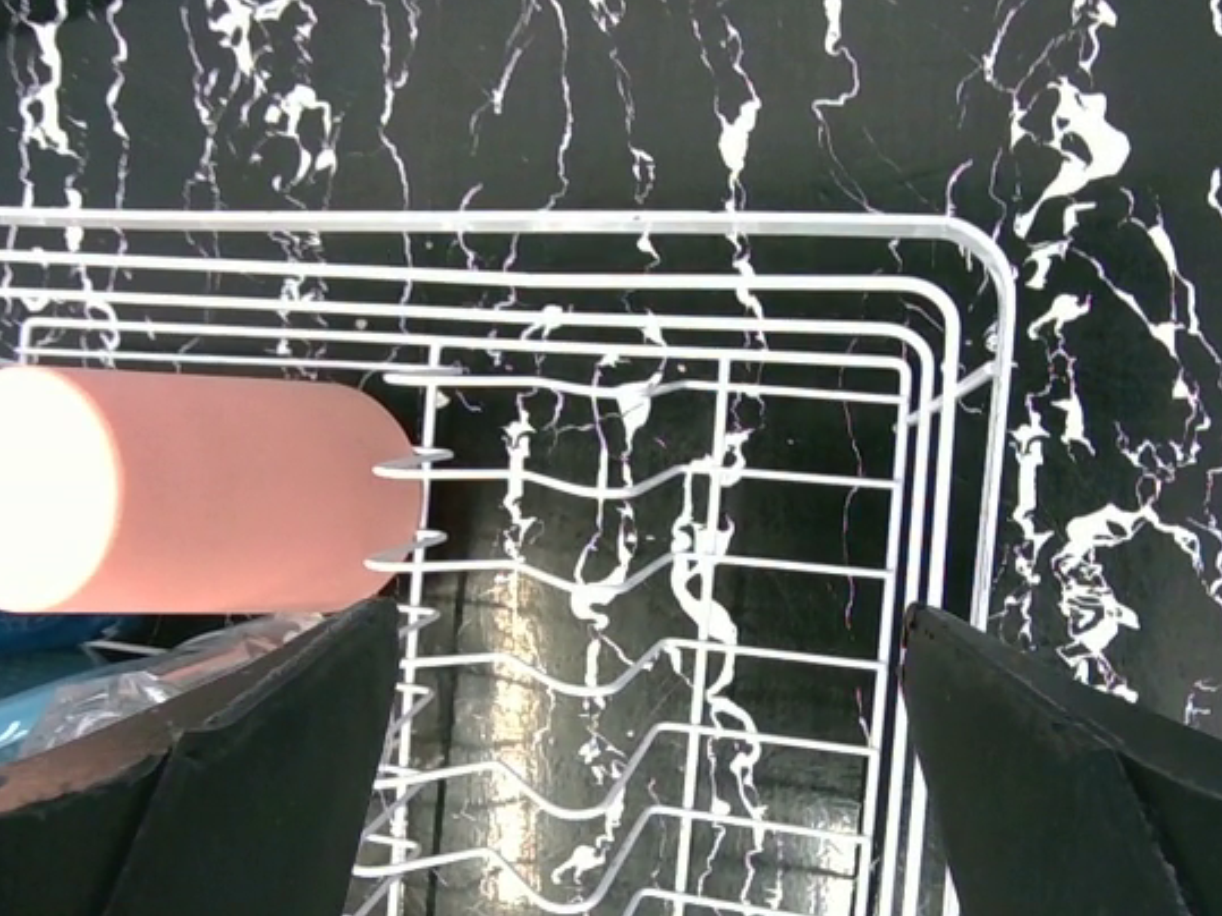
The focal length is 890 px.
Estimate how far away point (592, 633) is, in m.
0.34
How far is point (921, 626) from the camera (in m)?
0.14
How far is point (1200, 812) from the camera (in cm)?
6.7
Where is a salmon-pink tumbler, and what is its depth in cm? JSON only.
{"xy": [82, 490], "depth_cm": 20.7}
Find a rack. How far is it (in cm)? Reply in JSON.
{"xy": [207, 304], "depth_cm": 37.9}
